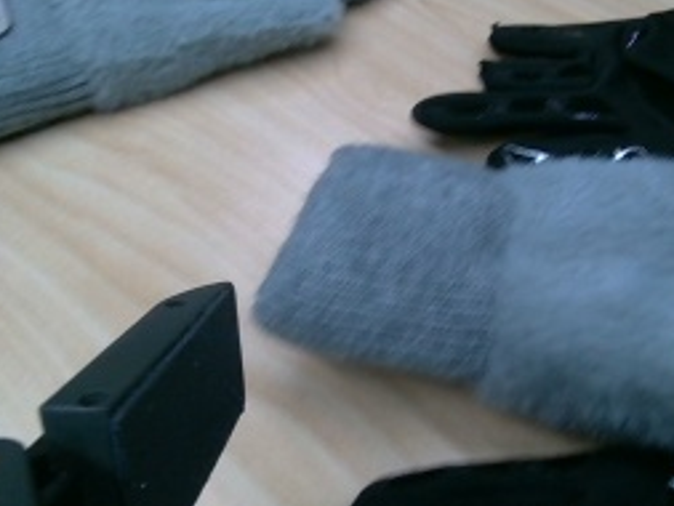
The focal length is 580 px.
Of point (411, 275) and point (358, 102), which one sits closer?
point (411, 275)

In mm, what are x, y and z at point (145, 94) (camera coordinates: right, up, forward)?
(-80, 67, 261)

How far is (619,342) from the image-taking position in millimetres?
136

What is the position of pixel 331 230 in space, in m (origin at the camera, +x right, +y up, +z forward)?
(-0.001, 0.006, 0.166)

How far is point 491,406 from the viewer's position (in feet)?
0.546

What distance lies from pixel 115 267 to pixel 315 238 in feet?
0.286

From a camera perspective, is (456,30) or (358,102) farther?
(456,30)

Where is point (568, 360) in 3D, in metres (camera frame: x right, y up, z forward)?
(0.059, -0.028, 0.141)

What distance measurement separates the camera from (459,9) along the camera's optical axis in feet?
0.934

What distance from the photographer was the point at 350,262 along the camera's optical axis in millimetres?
160

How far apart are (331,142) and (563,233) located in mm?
113

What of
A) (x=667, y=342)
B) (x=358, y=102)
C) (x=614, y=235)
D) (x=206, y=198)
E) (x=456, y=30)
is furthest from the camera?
(x=456, y=30)

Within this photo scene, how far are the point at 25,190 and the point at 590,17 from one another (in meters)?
0.261

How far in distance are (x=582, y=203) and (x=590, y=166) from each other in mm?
17

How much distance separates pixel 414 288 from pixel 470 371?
2.8cm

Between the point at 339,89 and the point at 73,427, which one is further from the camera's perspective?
the point at 339,89

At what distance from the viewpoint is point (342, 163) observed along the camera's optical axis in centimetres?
18.1

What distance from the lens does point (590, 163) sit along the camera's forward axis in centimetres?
16.9

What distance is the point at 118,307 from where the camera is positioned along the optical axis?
204mm

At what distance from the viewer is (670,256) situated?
145mm

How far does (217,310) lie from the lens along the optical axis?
0.092 metres

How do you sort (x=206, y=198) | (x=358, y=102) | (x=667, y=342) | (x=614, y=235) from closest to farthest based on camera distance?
(x=667, y=342), (x=614, y=235), (x=206, y=198), (x=358, y=102)

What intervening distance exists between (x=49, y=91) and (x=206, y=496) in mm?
175
